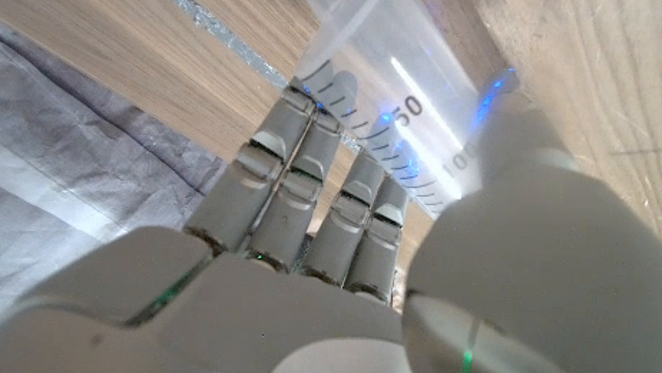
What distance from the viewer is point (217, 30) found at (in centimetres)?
22.9

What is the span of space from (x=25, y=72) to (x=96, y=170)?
0.113 meters

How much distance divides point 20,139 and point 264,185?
1.296 ft

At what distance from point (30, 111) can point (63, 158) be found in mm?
53

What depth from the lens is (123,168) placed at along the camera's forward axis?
413 millimetres

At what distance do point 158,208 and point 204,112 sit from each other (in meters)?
0.162

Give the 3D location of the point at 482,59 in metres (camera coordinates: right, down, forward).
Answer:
(0.080, -0.062, 0.169)

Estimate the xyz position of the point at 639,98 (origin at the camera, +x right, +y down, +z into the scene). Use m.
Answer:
(0.153, -0.040, 0.155)

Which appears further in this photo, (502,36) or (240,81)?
(240,81)

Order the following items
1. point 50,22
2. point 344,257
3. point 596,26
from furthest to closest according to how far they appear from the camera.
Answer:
point 50,22
point 596,26
point 344,257

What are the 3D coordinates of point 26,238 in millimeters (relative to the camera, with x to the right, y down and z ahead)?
(-327, 53, 353)

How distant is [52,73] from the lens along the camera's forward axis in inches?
14.76

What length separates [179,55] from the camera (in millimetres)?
276

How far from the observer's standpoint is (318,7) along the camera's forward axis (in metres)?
0.181

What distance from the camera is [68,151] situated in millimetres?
377

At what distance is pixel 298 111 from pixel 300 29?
99 millimetres

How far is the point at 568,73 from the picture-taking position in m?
0.159

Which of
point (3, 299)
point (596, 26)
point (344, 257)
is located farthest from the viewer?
point (3, 299)

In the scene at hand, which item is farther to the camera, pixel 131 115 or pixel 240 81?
pixel 131 115

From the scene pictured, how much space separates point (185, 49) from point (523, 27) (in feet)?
0.783

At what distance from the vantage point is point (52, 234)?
369mm

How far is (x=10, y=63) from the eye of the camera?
1.160 feet
